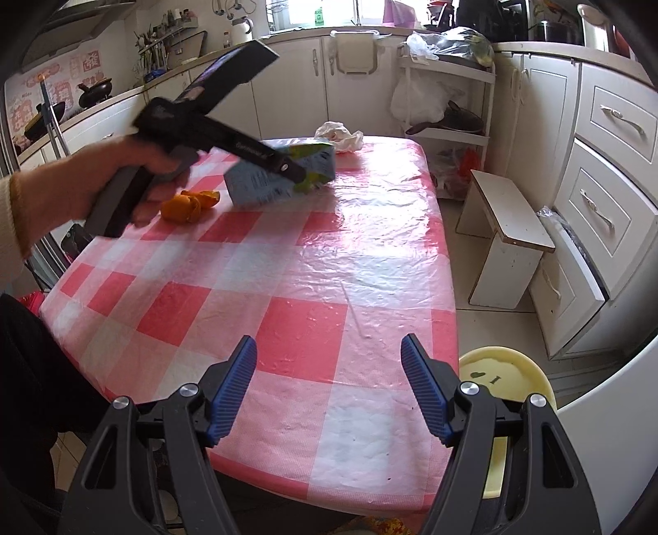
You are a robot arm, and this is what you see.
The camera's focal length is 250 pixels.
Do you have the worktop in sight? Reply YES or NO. YES
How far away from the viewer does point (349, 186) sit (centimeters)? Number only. 28.7
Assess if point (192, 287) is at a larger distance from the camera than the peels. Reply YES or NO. NO
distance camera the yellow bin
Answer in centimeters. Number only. 31.5
